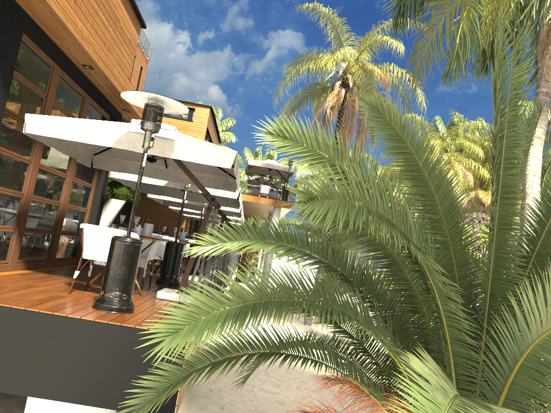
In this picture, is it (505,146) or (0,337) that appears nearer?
(505,146)

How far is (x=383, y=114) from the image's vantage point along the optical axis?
4867 millimetres

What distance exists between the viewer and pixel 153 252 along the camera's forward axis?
23.2ft

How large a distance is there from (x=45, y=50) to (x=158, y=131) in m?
2.37

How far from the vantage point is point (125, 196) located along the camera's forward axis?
1644 centimetres

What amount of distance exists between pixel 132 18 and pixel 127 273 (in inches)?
241

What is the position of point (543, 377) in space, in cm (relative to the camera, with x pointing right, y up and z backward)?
(161, -103, -295)

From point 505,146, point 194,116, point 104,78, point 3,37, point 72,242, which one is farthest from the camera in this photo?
point 194,116

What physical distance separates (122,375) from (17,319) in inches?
39.9

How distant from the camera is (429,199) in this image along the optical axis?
4.42m

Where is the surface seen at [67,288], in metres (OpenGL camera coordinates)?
(-2.43, -0.96, -5.68)

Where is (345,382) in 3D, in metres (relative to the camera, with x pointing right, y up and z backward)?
(0.68, -1.69, -4.72)

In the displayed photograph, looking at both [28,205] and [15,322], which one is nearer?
[15,322]

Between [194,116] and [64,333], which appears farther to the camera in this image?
[194,116]

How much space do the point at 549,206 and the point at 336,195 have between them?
2141mm

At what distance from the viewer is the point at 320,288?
3.35 m

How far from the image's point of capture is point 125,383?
4151mm

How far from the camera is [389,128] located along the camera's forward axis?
477 centimetres

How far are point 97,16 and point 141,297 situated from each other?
4.35 meters

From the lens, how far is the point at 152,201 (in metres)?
22.4

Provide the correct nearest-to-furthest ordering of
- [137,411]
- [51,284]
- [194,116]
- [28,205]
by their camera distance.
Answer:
[137,411]
[51,284]
[28,205]
[194,116]

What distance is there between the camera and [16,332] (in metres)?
4.13

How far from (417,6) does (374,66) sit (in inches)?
203
